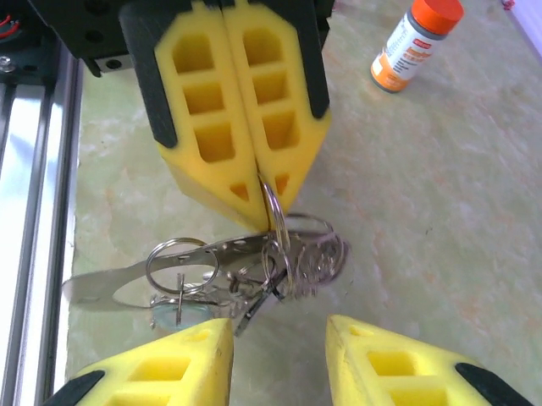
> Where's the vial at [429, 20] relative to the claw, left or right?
Right, that's it.
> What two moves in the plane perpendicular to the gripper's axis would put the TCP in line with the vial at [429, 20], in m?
Go 0.160 m right and 0.103 m up.
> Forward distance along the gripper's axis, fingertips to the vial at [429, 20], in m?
Estimated 0.318 m.
